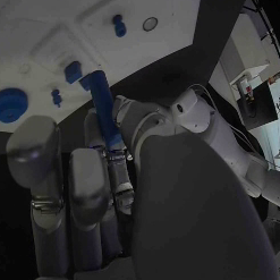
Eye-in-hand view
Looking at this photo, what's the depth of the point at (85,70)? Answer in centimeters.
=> Roughly 23.2 centimeters from the viewpoint.
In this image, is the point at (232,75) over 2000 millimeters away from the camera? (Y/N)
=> N
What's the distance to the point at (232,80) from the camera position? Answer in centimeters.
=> Estimated at 141.5 centimeters.
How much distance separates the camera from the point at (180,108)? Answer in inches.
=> 13.9 inches, roughly.
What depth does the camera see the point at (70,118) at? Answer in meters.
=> It's roughly 0.356 meters from the lens.
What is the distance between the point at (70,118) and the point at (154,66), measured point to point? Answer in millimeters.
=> About 219 millimeters apart.
